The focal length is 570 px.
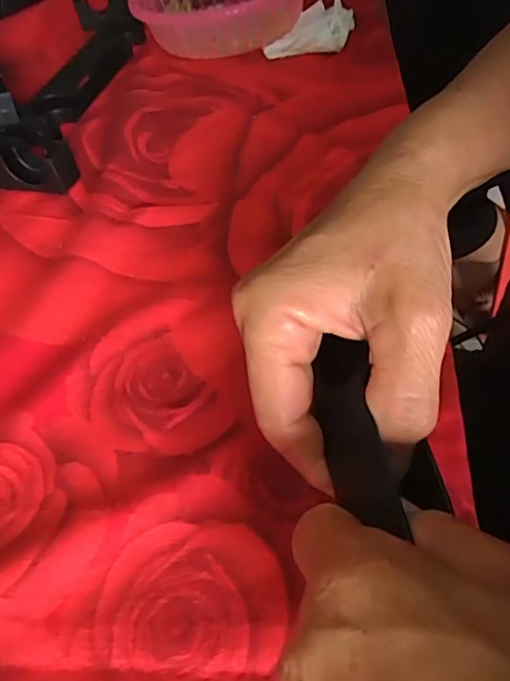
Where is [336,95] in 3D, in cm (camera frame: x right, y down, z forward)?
(6.8, -20.2, 45.1)

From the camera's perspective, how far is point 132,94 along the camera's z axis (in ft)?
1.568

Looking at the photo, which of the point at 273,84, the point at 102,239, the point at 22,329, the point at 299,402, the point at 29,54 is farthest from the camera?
the point at 29,54

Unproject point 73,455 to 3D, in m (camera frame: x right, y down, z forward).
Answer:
(-0.084, 0.052, 0.275)

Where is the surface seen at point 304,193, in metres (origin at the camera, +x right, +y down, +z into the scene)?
(0.034, -0.100, 0.373)

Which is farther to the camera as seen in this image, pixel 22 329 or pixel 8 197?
pixel 8 197

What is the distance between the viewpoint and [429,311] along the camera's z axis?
185mm

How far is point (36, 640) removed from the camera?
8.90 inches

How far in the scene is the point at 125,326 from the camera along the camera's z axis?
31.5cm

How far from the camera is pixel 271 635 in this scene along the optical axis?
21.5 centimetres

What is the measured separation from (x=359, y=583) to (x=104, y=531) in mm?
139

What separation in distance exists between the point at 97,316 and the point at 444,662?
254 mm

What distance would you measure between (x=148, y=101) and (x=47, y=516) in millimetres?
349

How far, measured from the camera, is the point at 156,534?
244 millimetres

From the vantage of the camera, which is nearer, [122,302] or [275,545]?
[275,545]

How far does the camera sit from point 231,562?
0.236 meters

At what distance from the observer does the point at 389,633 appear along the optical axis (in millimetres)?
127

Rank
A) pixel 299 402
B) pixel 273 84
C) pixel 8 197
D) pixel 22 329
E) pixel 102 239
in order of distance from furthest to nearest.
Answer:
pixel 273 84 > pixel 8 197 > pixel 102 239 > pixel 22 329 > pixel 299 402

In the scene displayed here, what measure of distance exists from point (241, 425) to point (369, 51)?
1.236ft

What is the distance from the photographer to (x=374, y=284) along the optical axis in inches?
7.61

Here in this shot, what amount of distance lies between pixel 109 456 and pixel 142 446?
15 mm

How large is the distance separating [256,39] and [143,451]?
1.275 feet

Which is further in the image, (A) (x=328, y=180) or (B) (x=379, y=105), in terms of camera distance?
(B) (x=379, y=105)
